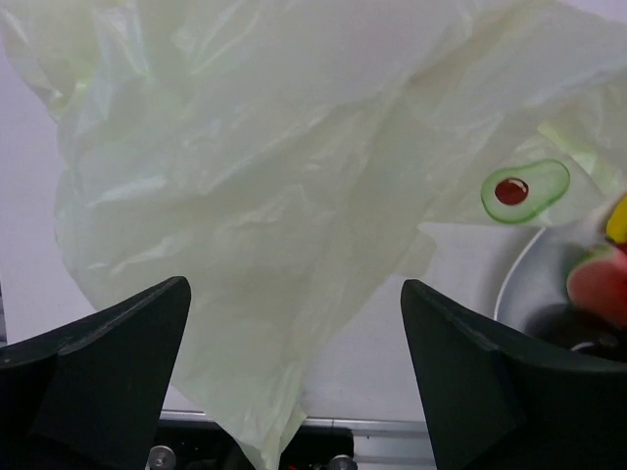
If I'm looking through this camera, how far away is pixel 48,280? Around 345 millimetres.
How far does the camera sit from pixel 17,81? Around 313 millimetres.
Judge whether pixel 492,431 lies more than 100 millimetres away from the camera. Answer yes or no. No.
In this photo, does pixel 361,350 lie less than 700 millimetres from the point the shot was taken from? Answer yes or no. Yes.
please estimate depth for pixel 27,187 Around 329 millimetres.
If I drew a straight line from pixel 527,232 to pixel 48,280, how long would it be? Around 428 millimetres.
